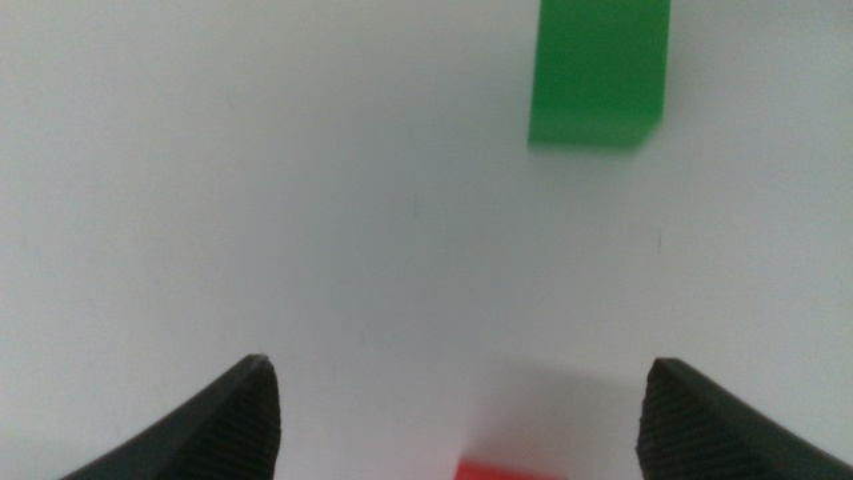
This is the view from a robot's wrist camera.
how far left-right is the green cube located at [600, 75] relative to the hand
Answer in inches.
Should be 2.3 in right.
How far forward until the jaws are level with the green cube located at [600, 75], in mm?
Looks like 139 mm.
